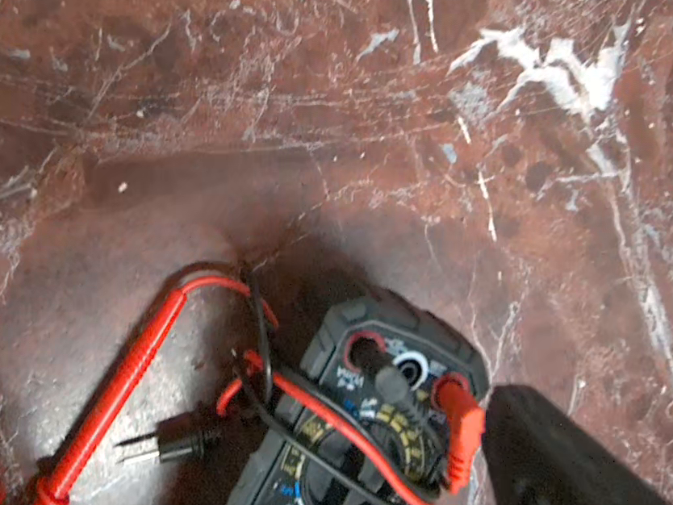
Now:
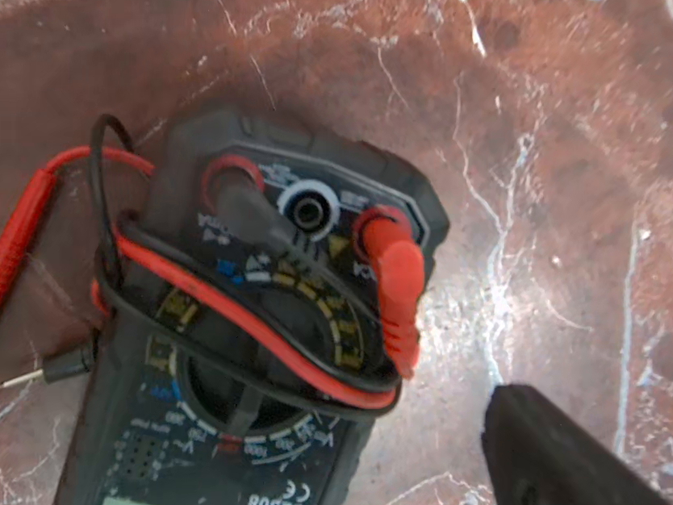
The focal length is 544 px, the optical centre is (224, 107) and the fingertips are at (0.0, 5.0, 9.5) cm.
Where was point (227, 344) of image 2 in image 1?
[339, 459]
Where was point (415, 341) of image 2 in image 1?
[468, 473]
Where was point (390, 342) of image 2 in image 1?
[453, 472]
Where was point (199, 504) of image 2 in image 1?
out of view
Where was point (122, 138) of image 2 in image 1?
[241, 272]
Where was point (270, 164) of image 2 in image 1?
[392, 338]
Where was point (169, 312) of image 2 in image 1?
[304, 433]
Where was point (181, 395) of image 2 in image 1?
[299, 493]
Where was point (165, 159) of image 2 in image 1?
[318, 322]
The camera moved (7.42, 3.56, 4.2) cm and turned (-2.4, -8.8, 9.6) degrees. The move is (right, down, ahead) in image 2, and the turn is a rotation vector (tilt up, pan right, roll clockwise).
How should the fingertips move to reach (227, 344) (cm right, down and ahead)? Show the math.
In image 1: (339, 459)
Lens distortion: small
Without the rotation = (339, 459) rotated by (2.4, 8.8, -9.6) degrees = (484, 414)
Parallax in x = 484 - 227 = 257 px
Pixels from centre = 484 - 224 = 260 px
Depth = (focal length · move right - pixels from centre · move ahead) / parallax = (544 · 7.42 - 260 · 4.2) / 257 = (4036.48 - 1092) / 257 = 2944.48 / 257 = 11.5 cm
Right of the camera ≈ 0.1 cm
Down from the camera ≈ 4.7 cm
Offset = (right, down, depth) - fingertips = (0.1, 4.7, 11.5) - (0.0, 5.0, 9.5) = (0.1, -0.3, 2.0) cm
Would the fingertips close on that exact spot? no
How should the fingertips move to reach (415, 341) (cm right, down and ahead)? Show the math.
In image 1: (468, 473)
Lens distortion: small
Without the rotation = (468, 473) rotated by (2.4, 8.8, -9.6) degrees = (630, 418)
Parallax in x = 630 - 415 = 215 px
Pixels from centre = 630 - 224 = 406 px
Depth = (focal length · move right - pixels from centre · move ahead) / parallax = (544 · 7.42 - 406 · 4.2) / 215 = (4036.48 - 1705.2) / 215 = 2331.28 / 215 = 10.8 cm
Right of the camera ≈ 3.8 cm
Down from the camera ≈ 4.4 cm
Offset = (right, down, depth) - fingertips = (3.8, 4.4, 10.8) - (0.0, 5.0, 9.5) = (3.8, -0.6, 1.3) cm
Would the fingertips close on that exact spot? maybe
